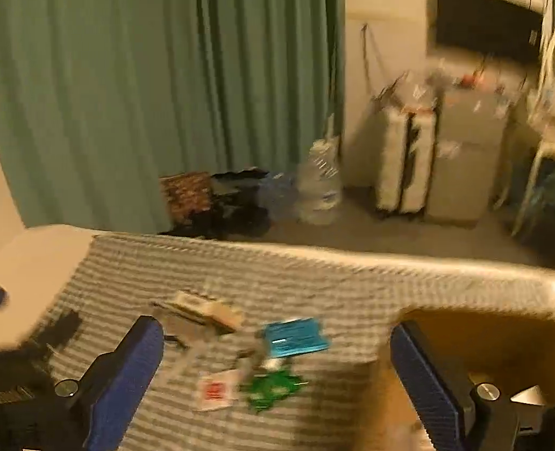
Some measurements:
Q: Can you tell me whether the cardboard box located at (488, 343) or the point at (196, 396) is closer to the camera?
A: the cardboard box located at (488, 343)
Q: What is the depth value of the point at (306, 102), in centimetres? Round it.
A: approx. 205 centimeters
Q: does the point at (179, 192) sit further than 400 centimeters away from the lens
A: no
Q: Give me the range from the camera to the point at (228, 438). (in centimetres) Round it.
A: approx. 39 centimeters
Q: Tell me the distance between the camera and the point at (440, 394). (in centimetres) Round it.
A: approx. 7 centimeters
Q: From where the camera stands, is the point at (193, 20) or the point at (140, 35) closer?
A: the point at (140, 35)
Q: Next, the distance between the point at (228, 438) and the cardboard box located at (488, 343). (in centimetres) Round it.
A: approx. 40 centimeters
